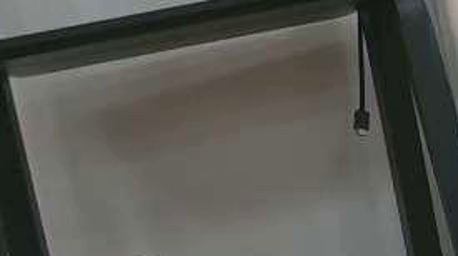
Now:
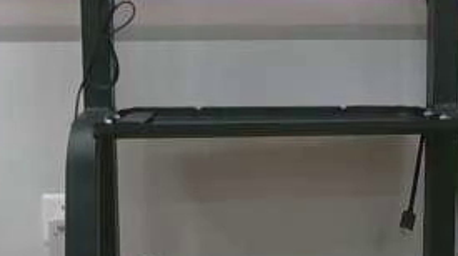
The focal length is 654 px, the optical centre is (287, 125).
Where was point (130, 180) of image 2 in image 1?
[45, 151]
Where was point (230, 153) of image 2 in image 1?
[153, 98]
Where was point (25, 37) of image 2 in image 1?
out of view
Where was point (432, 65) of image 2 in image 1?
out of view
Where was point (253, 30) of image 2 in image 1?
out of view
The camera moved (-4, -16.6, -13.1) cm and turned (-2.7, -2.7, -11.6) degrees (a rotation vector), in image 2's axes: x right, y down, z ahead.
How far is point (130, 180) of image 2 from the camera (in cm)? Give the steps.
Same point in image 1: (45, 151)
Lens distortion: small
Corrected for the turn = (45, 151) rotated by (2.7, 2.7, 11.6) degrees = (82, 75)
Shift in y = 75 − 180 = -105 px
Pixels from centre = 75 − 125 = -50 px
Depth = (focal length × move down − pixels from centre × move ahead) / shift = (654 × (-16.6) − (-50) × (-13.1)) / (-105) = (-10856.4 − 655) / (-105) = -11511.4 / (-105) = 109.6 cm
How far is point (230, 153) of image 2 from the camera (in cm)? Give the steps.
Same point in image 1: (153, 98)
Lens distortion: small
Corrected for the turn = (153, 98) rotated by (2.7, 2.7, 11.6) degrees = (195, 44)
Shift in y = 44 − 153 = -109 px
Pixels from centre = 44 − 125 = -81 px
Depth = (focal length × move down − pixels from centre × move ahead) / shift = (654 × (-16.6) − (-81) × (-13.1)) / (-109) = (-10856.4 − 1061.1) / (-109) = -11917.5 / (-109) = 109.3 cm
